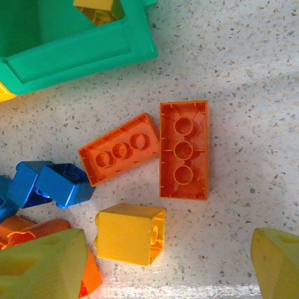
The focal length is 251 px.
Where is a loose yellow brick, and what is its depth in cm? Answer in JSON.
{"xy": [131, 234], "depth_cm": 16.1}
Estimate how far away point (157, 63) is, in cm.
19.3
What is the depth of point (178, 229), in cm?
18.5
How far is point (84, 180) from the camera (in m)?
0.19
